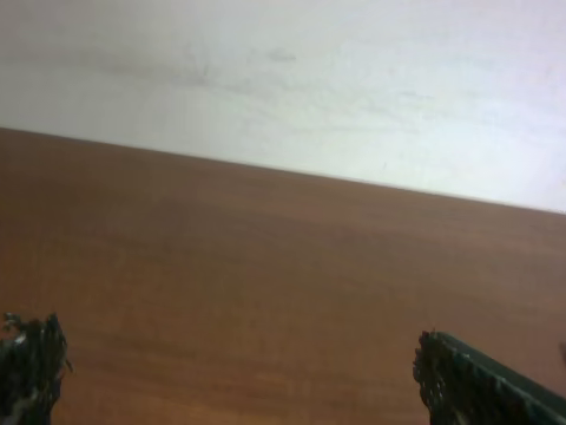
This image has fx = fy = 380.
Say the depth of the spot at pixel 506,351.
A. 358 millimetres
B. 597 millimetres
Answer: A
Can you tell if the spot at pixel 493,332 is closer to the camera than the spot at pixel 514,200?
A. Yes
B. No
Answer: A
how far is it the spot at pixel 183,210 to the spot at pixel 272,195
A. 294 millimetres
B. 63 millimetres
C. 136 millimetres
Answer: C
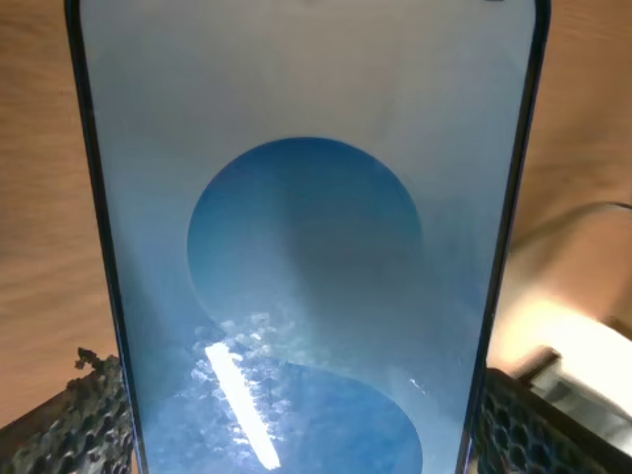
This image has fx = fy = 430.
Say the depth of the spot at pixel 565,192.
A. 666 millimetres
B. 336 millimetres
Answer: B
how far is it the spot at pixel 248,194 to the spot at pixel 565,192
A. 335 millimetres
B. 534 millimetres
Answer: A
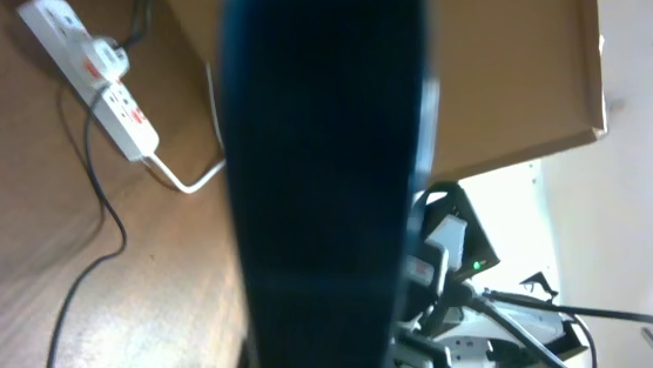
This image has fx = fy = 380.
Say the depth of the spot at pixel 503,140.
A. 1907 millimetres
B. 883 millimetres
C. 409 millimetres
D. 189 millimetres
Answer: B
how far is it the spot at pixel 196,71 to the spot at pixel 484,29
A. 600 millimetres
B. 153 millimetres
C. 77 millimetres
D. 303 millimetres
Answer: A
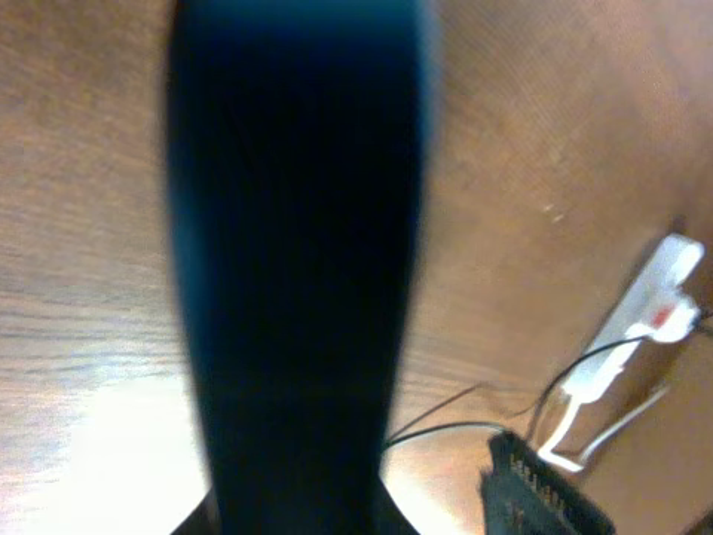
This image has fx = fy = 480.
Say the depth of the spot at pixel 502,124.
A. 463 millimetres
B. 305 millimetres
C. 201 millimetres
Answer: B
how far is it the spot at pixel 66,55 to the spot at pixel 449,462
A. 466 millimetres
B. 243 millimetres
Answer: A
